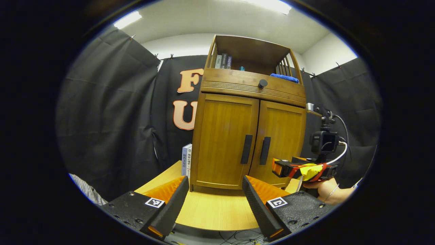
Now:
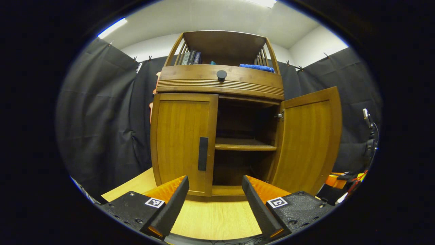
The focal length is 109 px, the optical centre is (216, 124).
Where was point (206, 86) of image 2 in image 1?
[248, 91]
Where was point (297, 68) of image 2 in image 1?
[311, 75]
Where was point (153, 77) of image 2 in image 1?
[176, 75]
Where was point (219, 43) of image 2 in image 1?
[247, 49]
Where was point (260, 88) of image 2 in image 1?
[289, 96]
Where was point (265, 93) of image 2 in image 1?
[293, 101]
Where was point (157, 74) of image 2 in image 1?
[181, 73]
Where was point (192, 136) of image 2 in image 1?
[236, 134]
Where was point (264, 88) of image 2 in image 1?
[293, 97]
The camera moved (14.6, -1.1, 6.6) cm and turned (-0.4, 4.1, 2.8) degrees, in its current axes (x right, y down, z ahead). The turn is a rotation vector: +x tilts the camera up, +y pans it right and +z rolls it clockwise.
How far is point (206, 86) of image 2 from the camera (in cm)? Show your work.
Same point in image 1: (248, 91)
Lens distortion: too large to triangulate
Depth ≈ 40.2 cm
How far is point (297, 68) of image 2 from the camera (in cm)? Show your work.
Same point in image 1: (311, 75)
Lens distortion: too large to triangulate
Depth ≈ 88.8 cm
